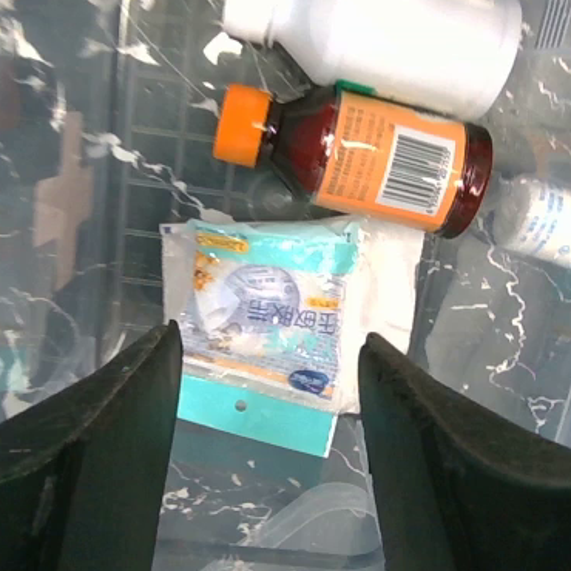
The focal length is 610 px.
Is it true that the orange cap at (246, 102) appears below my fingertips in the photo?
No.
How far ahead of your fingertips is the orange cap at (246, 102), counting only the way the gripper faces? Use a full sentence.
In the pointing direction, the distance still to close between the jaws and the orange cap at (246, 102) is 10.3 cm.
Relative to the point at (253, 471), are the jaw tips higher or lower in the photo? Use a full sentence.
In the photo, the jaw tips appear higher than the point at (253, 471).
